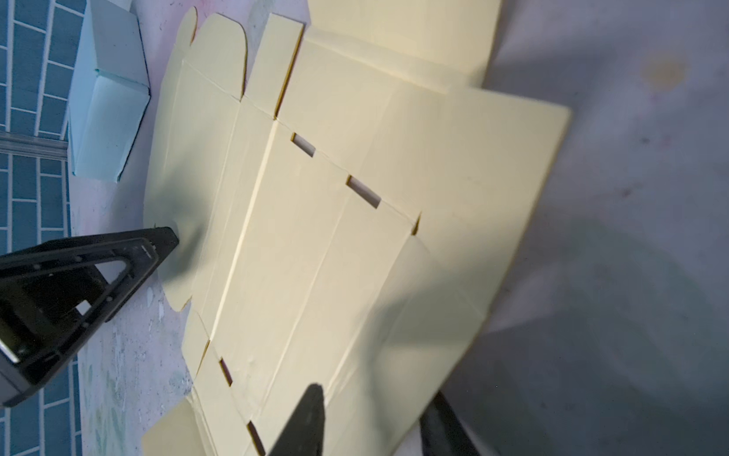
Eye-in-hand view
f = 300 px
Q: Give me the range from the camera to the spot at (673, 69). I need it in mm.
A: Looks like 64 millimeters.
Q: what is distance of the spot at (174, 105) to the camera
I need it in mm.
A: Maybe 260 millimeters.
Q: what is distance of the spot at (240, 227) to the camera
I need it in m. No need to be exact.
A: 0.18 meters, roughly.
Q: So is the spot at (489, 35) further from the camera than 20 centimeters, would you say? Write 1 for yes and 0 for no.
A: 0
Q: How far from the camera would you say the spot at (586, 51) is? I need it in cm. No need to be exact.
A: I'd estimate 7 centimeters.
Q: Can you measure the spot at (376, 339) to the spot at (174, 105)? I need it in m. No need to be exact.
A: That's roughly 0.27 meters.
